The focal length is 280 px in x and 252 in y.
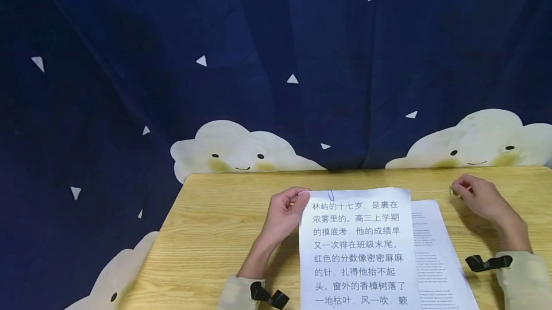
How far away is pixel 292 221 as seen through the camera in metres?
0.50

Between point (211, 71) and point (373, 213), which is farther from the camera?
point (211, 71)

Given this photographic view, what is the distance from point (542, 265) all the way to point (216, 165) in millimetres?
746

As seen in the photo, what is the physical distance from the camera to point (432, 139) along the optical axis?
611 millimetres

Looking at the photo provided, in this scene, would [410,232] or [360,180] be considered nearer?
[410,232]

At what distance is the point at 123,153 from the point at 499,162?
2.878ft

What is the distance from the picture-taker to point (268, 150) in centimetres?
72.6

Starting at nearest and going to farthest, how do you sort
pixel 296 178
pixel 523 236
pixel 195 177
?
pixel 523 236, pixel 296 178, pixel 195 177

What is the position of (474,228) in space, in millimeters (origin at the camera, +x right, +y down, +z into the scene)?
(435, 180, 555)

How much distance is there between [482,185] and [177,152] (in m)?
0.73

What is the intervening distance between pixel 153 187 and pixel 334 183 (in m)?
0.45

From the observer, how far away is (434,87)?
50.2 centimetres

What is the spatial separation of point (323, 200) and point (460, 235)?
318 millimetres

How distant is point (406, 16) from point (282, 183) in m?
0.51

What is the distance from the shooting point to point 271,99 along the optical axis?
60.1 centimetres

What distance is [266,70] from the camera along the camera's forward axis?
554 mm

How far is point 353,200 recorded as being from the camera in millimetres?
508

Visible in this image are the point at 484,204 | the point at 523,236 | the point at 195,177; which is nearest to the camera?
the point at 523,236

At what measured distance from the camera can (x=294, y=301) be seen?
1.691 ft

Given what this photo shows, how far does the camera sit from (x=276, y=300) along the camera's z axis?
1.452 feet

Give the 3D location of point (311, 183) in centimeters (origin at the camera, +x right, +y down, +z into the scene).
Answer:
(9.8, 8.6, 74.2)

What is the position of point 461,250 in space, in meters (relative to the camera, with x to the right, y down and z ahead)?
(0.378, 0.217, 0.519)

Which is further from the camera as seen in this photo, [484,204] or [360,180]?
[360,180]
